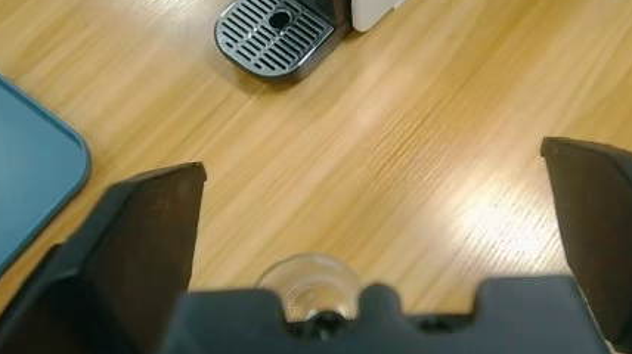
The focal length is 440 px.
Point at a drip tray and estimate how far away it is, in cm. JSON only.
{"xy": [270, 34], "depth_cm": 36.1}
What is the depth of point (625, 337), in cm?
8.5
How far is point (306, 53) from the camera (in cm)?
35.6
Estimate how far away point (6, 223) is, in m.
0.335
